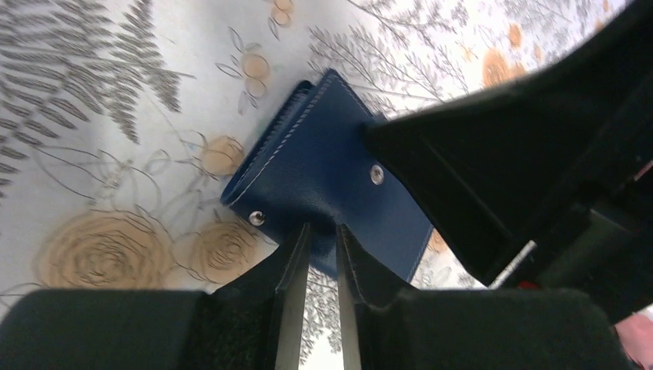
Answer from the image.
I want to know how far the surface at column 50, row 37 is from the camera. around 107 millimetres
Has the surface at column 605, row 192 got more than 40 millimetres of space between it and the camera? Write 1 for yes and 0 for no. 1
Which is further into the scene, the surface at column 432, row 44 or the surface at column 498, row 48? the surface at column 498, row 48
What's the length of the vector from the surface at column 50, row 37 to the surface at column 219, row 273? around 101 millimetres
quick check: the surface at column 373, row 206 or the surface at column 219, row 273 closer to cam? the surface at column 219, row 273
